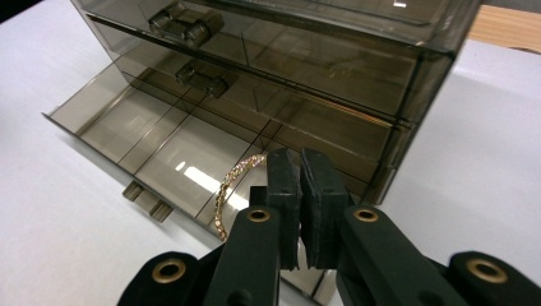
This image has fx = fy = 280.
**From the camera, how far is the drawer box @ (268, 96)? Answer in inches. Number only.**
5.7

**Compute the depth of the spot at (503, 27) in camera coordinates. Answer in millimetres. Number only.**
265

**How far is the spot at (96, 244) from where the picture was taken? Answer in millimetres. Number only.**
171

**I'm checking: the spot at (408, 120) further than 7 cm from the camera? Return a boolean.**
True

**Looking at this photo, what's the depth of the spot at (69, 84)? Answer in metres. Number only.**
0.270

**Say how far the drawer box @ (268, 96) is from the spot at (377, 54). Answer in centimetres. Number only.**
6.4

